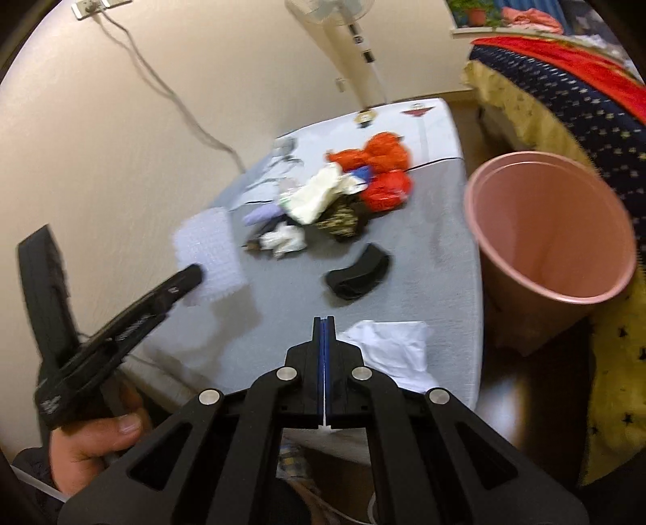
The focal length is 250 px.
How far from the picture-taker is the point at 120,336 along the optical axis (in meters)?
0.097

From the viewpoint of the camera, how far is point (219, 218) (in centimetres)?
22.2

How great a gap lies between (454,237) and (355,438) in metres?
0.199

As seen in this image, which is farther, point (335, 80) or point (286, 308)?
point (335, 80)

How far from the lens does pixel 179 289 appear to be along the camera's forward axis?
0.551 ft

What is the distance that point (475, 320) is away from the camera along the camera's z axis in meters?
0.159

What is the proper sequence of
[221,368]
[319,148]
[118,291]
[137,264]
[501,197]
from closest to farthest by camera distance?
[221,368]
[501,197]
[118,291]
[137,264]
[319,148]

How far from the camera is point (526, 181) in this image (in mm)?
265

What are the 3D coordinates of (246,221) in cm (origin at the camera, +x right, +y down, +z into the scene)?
(-11.9, -7.0, 37.2)

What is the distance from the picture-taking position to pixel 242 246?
0.403 metres

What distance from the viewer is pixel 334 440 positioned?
150mm

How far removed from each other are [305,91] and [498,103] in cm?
73.5

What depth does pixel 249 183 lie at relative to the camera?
581 millimetres

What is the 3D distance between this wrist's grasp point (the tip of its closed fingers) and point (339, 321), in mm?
102

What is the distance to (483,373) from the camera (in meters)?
0.366

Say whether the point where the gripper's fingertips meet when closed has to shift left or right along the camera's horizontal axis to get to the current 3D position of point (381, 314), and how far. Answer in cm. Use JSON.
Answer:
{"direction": "right", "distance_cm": 5.1}

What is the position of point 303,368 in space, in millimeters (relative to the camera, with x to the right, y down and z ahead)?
(-7, 37, 83)

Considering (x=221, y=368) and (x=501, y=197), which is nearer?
(x=221, y=368)

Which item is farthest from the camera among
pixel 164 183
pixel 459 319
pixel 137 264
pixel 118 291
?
pixel 164 183

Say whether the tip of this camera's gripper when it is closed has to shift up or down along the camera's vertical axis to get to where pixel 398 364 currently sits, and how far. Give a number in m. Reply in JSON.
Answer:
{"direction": "down", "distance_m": 0.029}

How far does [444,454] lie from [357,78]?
174.6 cm

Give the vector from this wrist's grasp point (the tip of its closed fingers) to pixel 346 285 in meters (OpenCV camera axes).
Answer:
(0.021, -0.018, 0.095)

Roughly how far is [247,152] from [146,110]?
0.298m

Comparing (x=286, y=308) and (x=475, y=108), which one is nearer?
(x=286, y=308)

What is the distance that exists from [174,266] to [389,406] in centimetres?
47.4

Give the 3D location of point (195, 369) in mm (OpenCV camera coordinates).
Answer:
(-162, 133, 266)

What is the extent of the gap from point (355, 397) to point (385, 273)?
176 millimetres
